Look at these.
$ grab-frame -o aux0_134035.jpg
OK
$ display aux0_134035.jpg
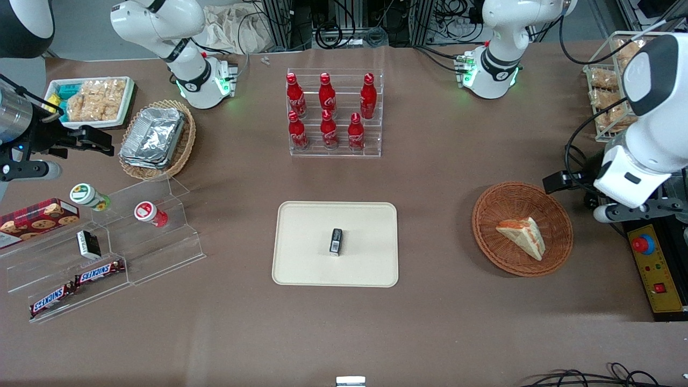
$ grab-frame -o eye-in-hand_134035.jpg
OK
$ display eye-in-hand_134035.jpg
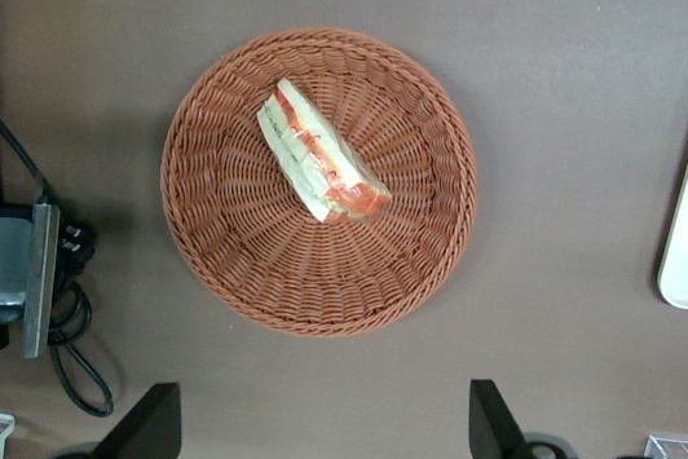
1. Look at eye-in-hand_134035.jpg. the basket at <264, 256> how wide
Around 0.288 m.
